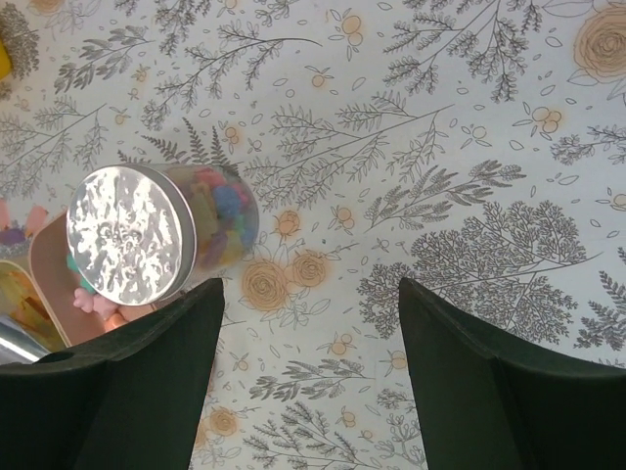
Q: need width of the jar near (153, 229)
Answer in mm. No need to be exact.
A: 80 millimetres
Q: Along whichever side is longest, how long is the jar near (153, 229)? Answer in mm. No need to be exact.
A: 125 millimetres
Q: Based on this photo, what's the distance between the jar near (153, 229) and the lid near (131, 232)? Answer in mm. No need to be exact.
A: 15 millimetres
